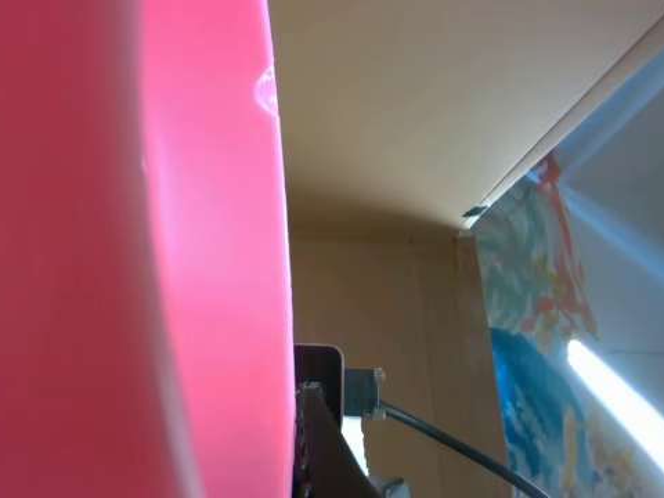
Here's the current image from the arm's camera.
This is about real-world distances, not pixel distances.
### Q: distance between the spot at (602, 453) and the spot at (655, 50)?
102.8 in

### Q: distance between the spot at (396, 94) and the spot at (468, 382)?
23.7 in

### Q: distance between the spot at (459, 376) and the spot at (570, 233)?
89.8 in

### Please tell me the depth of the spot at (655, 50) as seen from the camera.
20.3 in

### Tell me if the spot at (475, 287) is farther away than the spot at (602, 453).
No

